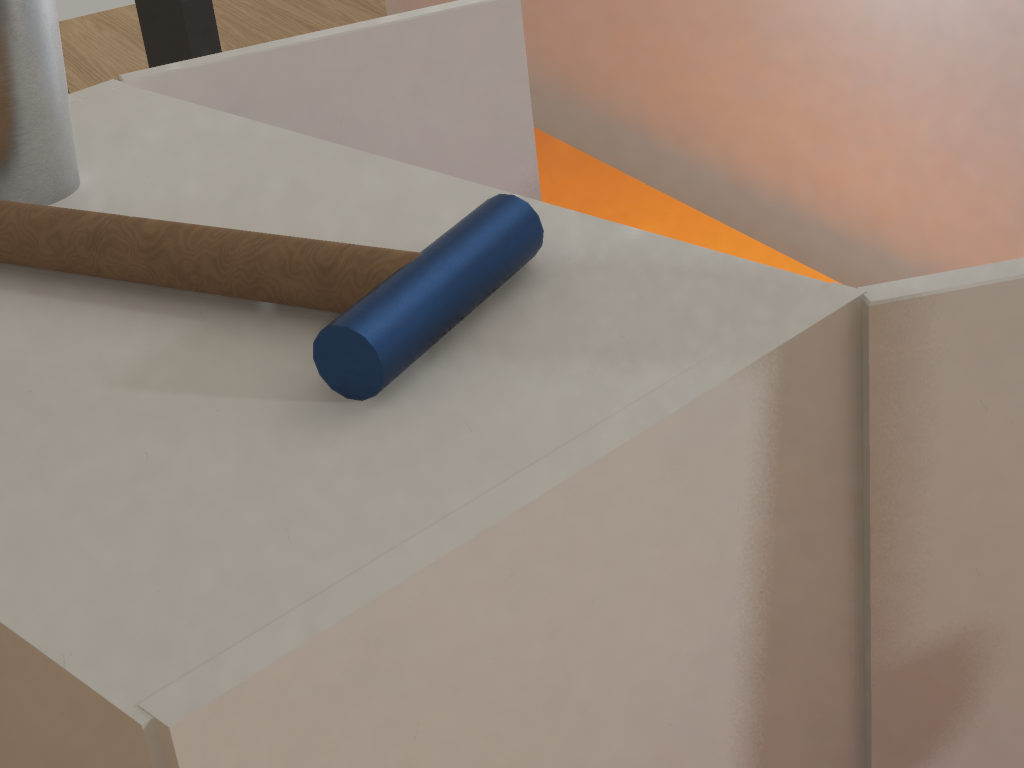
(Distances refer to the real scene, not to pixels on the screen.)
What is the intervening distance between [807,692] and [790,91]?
30.31 inches

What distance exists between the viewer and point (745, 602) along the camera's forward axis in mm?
571

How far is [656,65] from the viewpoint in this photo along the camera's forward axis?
4.806 ft

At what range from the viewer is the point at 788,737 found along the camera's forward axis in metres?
0.617

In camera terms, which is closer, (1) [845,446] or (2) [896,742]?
(1) [845,446]

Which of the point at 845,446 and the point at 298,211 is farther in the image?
the point at 298,211

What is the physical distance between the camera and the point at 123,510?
0.497 m

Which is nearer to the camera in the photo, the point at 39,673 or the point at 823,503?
the point at 39,673

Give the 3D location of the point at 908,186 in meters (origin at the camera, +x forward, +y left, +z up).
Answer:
(1.211, -0.283, 0.141)

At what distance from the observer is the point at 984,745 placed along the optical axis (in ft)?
2.182

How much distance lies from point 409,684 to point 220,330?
18.6 cm

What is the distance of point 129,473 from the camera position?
20.32 inches

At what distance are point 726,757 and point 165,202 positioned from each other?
0.328 meters

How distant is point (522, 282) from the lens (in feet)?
1.995

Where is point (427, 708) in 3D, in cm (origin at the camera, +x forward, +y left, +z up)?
(47.0, 2.3, -9.0)

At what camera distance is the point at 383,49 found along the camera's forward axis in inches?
36.53

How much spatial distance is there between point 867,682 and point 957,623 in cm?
4.1
